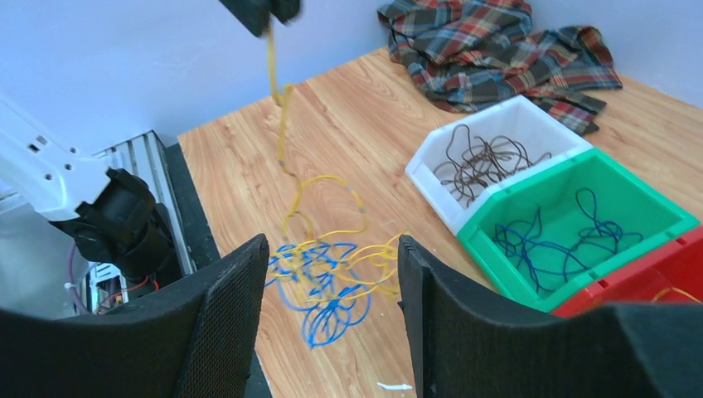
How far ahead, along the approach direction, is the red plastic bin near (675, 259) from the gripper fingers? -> 92 mm
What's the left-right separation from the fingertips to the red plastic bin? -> 317 mm right
